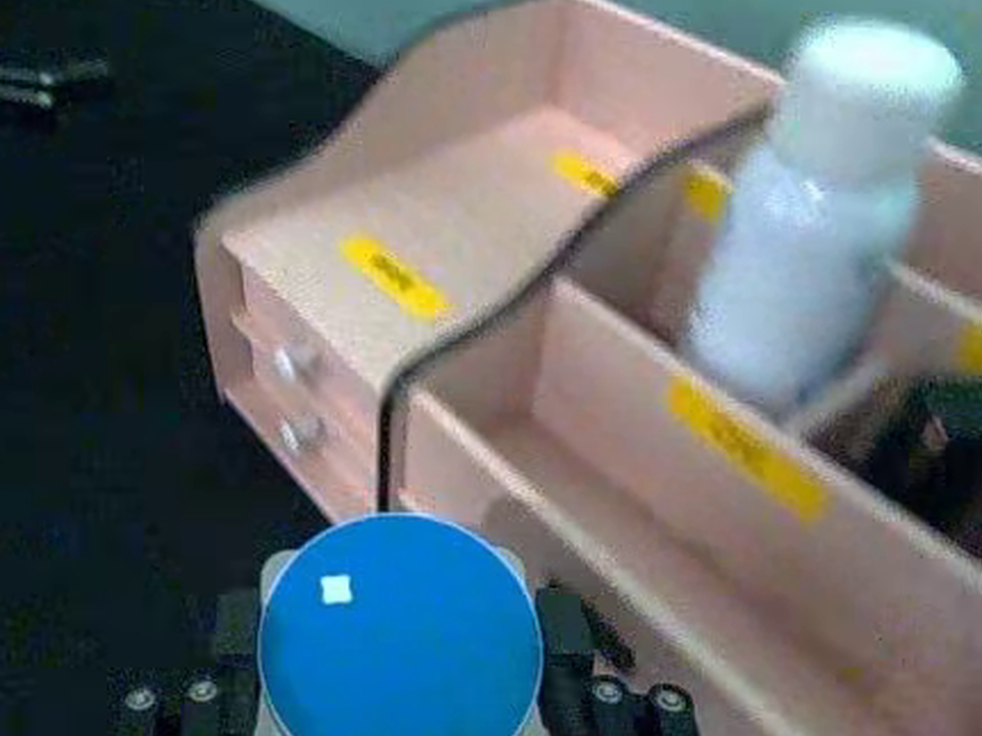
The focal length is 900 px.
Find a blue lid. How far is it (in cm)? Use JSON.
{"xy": [399, 630], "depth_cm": 14.6}
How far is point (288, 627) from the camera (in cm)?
14.7
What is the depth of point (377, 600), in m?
0.149
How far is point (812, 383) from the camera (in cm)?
24.5
